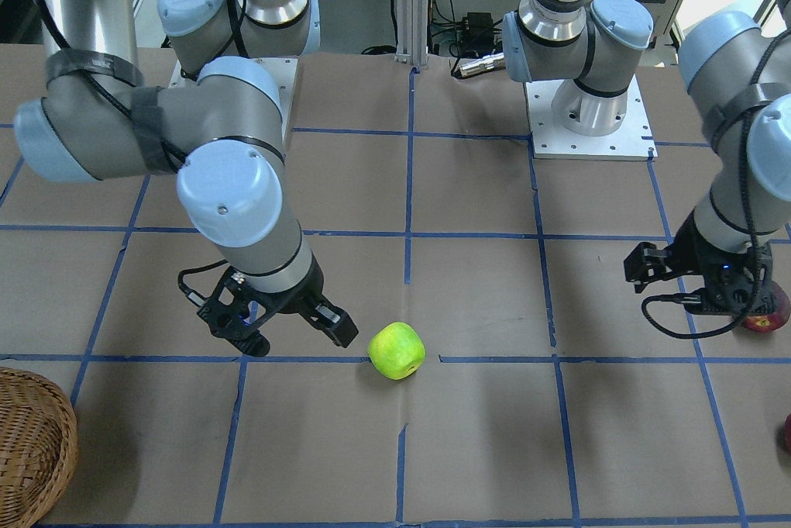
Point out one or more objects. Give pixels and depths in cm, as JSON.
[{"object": "aluminium frame post", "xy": [410, 18], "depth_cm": 109.9}, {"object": "silver metal cylinder", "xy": [480, 64], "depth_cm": 117.5}]
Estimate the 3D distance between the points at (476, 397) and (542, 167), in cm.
48.4
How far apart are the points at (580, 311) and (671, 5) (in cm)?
172.7
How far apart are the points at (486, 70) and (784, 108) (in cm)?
83.9
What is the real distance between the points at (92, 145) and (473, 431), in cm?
58.9
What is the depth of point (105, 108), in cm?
47.3
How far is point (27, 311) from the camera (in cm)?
86.6
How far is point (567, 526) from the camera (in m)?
0.742
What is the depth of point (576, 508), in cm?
75.7
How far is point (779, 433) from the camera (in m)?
0.818
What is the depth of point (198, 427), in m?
0.789
